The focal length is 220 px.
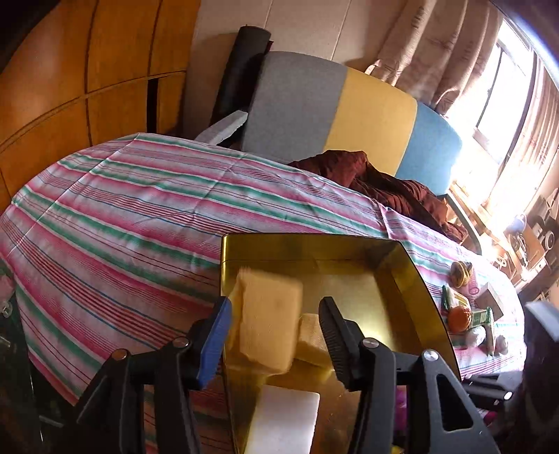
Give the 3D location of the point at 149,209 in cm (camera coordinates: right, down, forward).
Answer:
(-20.9, -5.9, 31.3)

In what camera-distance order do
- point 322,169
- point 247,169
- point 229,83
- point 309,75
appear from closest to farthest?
point 247,169 < point 322,169 < point 309,75 < point 229,83

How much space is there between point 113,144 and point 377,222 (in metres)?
0.736

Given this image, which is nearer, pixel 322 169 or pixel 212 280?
pixel 212 280

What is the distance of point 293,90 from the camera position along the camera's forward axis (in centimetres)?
77.3

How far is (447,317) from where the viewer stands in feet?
0.942

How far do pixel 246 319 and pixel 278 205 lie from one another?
250mm

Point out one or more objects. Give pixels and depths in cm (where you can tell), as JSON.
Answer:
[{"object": "white block", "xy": [283, 419]}, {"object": "striped tablecloth", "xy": [139, 209], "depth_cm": 30.8}, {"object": "yellow-brown sponge", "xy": [269, 324], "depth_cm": 17.5}, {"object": "open gold box", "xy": [412, 275], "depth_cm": 27.6}, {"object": "armchair", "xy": [349, 115], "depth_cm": 79.5}]

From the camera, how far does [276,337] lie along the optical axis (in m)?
0.168

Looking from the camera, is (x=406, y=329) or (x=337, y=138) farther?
(x=337, y=138)

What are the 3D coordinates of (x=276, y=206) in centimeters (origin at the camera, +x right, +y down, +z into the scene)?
(0.3, -6.7, 38.1)

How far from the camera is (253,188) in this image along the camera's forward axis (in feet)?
1.329

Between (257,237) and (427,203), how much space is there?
63.4 cm

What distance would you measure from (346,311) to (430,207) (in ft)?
1.865

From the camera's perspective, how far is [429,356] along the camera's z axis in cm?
6.1

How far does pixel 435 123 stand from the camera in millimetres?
735

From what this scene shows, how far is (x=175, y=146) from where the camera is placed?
47.2cm

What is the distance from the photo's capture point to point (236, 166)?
45.2 centimetres
